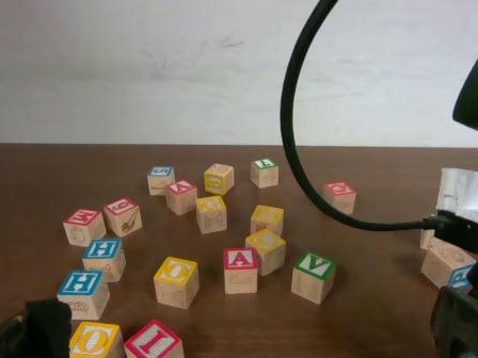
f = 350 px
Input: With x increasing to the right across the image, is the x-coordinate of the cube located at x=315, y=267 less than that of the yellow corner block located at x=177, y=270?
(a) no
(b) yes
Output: a
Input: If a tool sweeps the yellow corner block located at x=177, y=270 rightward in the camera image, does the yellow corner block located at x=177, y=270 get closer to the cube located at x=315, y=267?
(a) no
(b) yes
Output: b
